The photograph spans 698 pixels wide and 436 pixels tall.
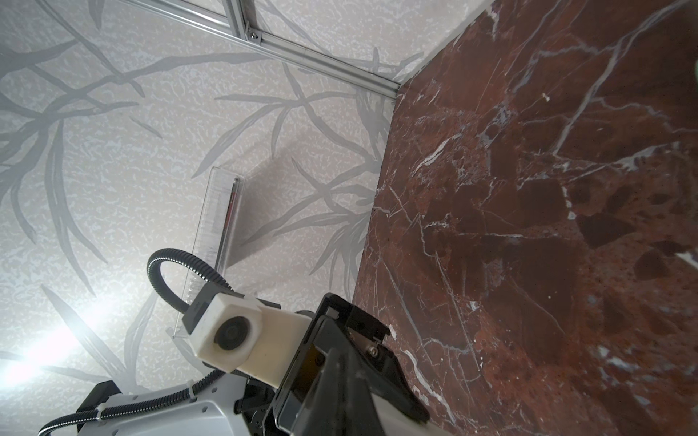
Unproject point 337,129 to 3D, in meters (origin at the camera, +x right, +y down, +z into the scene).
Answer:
(-0.008, -0.229, 0.668)

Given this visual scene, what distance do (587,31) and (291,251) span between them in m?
0.625

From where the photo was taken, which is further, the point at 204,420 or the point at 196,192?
the point at 196,192

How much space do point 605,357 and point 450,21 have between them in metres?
0.492

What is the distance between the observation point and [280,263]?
674 mm

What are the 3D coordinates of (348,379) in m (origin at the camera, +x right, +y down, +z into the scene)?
(0.003, 0.045, 0.074)

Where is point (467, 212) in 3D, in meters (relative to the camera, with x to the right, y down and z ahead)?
(0.156, -0.008, 0.299)

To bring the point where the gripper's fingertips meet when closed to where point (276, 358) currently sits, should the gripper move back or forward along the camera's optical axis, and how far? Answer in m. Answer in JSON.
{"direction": "forward", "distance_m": 0.078}

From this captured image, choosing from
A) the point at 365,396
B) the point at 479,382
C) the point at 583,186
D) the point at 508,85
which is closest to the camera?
the point at 365,396

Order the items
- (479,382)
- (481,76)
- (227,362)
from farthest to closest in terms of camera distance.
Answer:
(481,76), (479,382), (227,362)

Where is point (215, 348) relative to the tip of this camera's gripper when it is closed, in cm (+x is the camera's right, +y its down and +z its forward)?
(-7.0, 1.8, 4.6)

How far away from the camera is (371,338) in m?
0.198

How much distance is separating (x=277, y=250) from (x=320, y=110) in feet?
1.214

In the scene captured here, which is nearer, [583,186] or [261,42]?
[583,186]

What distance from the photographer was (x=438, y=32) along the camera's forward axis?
458mm

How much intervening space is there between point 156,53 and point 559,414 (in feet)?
2.792

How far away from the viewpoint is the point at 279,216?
660mm

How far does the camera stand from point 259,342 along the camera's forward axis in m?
0.161

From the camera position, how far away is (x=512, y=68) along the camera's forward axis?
27.6 centimetres

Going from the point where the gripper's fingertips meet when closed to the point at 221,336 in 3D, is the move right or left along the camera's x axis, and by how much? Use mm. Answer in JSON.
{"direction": "left", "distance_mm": 67}

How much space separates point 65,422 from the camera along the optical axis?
27.0 cm

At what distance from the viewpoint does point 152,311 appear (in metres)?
0.619

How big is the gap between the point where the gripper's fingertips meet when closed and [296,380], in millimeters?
93

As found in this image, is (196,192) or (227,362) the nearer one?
(227,362)

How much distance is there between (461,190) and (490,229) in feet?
0.232

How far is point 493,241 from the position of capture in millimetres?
256

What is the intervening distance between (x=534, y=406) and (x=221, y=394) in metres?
0.296
